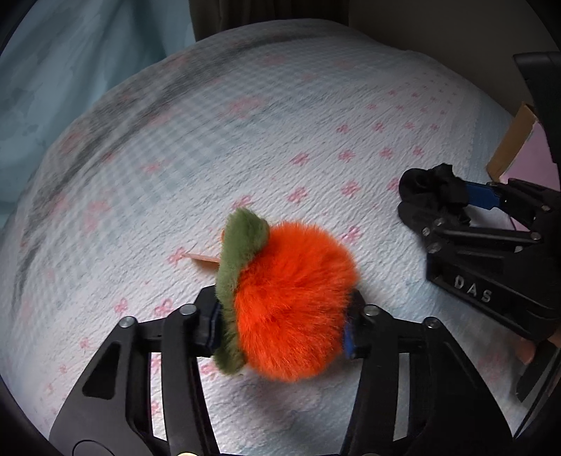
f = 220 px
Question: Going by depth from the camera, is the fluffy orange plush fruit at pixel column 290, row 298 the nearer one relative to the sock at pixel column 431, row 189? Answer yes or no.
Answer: Yes.

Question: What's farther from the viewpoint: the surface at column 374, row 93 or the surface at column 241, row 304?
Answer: surface at column 374, row 93

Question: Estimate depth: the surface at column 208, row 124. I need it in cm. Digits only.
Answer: 20.9

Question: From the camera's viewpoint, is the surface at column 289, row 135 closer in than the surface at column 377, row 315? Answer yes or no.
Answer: No.

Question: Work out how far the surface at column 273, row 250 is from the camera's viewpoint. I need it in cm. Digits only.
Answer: 8.3

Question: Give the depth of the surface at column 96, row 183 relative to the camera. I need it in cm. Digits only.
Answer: 18.1

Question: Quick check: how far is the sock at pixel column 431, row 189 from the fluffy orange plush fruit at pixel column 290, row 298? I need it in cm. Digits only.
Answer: 12.4

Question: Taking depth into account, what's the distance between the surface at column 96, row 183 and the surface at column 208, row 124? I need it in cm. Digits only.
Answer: 15.2

